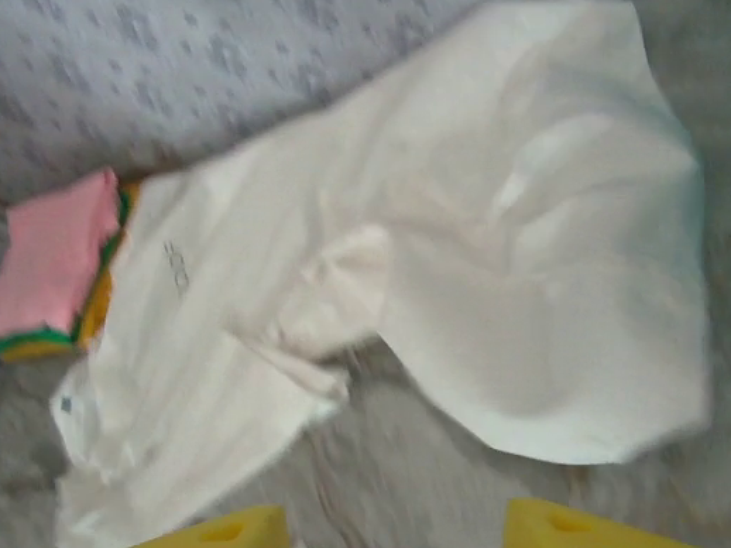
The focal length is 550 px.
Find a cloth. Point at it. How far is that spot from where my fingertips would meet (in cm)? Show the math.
Where the fingertips would meet: pixel (396, 528), depth: about 9.3 cm
Cloth: pixel (59, 230), depth: about 65.1 cm
Forward = object depth - fingertip depth = 65.1 - 9.3 = 55.8 cm
Right of the fingertips: about -39.4 cm
Down from the fingertips: about -14.1 cm
Straight-line distance = sqrt(forward^2 + right^2 + down^2) = sqrt(55.8^2 + (-39.4)^2 + (-14.1)^2) = 69.7 cm
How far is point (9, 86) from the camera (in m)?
0.611
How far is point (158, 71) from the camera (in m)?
0.574
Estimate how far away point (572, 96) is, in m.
0.394
